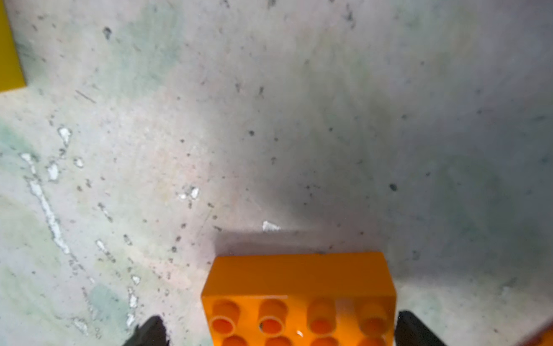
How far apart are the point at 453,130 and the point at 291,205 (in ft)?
0.18

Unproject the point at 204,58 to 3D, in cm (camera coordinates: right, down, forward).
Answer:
(-2.1, -3.1, 8.2)

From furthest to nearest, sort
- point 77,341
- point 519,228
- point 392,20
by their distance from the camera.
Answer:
point 77,341 → point 519,228 → point 392,20

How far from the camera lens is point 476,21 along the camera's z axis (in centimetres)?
7.3

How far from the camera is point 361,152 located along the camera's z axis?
90 millimetres

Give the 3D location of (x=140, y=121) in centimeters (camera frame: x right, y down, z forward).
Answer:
(-4.5, -1.6, 9.1)

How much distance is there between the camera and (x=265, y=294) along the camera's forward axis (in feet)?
0.31

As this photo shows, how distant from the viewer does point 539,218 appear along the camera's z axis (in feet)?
0.31

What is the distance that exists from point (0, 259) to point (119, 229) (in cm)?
6.1

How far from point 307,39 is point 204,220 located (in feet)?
0.22

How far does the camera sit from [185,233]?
0.11 metres

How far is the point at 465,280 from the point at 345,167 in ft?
0.20

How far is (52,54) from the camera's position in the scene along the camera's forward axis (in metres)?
0.09

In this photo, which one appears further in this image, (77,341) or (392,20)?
(77,341)

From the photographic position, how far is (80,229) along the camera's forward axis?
11.2cm

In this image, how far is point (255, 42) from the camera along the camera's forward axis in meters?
0.08

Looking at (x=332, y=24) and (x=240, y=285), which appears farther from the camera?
(x=240, y=285)

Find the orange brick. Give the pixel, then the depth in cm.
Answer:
(299, 311), 9.5 cm
